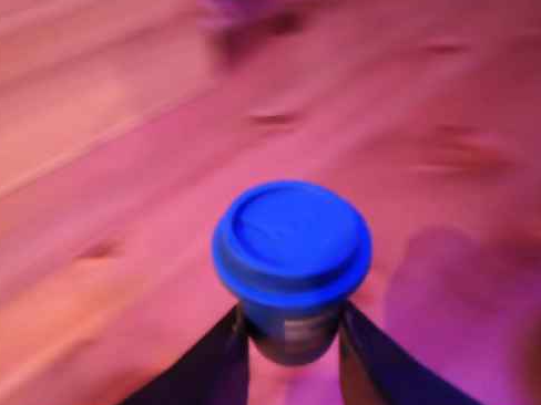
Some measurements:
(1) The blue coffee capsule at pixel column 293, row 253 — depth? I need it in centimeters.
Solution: About 10.5 cm.
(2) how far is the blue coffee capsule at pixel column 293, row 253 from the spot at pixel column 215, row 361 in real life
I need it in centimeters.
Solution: About 2.7 cm.
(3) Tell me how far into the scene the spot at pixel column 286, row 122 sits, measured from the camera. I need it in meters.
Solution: About 0.361 m.
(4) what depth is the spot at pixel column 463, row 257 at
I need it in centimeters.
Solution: About 27.5 cm.
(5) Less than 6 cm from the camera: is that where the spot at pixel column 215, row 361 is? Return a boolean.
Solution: False
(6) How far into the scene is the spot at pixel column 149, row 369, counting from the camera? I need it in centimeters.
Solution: About 23.9 cm.
